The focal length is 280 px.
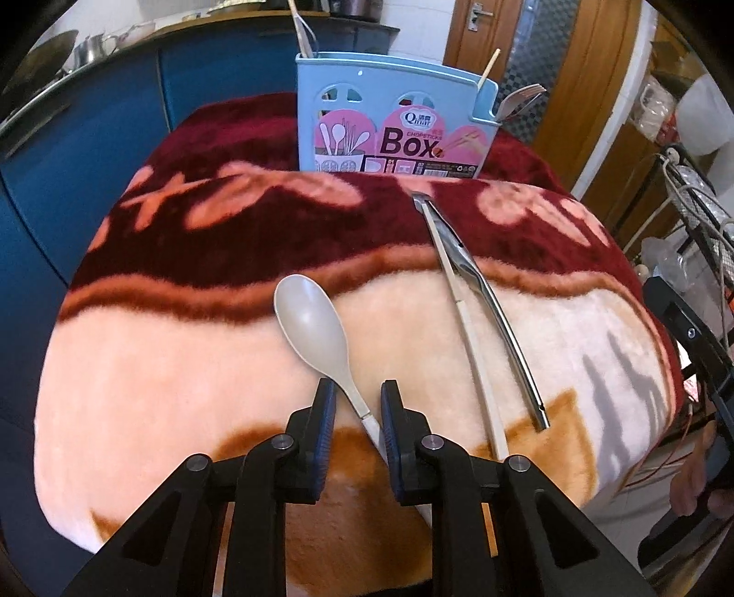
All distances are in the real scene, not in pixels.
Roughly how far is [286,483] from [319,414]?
30 mm

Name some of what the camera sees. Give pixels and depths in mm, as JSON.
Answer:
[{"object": "utensil box", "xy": [395, 119], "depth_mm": 191}, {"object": "white spoon", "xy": [316, 323], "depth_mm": 134}, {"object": "chopstick", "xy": [473, 349], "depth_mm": 140}, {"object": "blanket", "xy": [151, 367], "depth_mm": 120}]

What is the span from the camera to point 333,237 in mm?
178

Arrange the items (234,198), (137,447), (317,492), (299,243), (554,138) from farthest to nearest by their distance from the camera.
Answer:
(554,138) > (234,198) > (299,243) > (137,447) > (317,492)

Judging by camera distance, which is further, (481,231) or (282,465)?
(481,231)

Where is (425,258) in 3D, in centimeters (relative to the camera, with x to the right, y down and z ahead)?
(4.1, -3.6, 17.6)

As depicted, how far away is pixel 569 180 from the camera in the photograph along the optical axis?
42.52 inches

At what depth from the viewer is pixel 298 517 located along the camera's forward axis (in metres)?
0.094

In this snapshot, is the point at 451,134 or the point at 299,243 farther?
the point at 451,134

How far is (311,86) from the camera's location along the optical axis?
16.2 centimetres

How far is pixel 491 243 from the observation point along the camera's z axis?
0.194m

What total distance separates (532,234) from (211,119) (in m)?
0.447

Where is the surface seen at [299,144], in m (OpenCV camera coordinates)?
(-0.054, -0.149, 0.213)

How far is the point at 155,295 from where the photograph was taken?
14.3 centimetres

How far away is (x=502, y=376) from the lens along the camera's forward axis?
0.448 feet

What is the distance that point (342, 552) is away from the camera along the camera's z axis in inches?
3.43

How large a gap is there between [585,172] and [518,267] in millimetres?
1495

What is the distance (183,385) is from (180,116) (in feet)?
2.136
